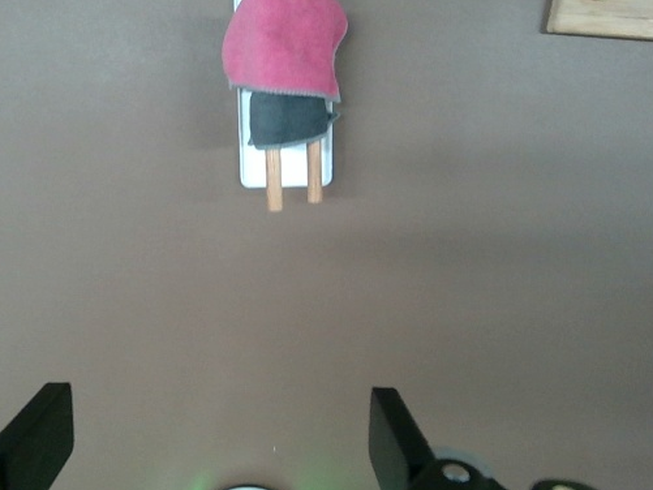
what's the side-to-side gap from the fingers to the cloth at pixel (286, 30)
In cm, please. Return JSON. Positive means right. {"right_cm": 3.7}
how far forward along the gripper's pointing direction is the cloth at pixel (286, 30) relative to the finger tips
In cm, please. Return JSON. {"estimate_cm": 28.8}
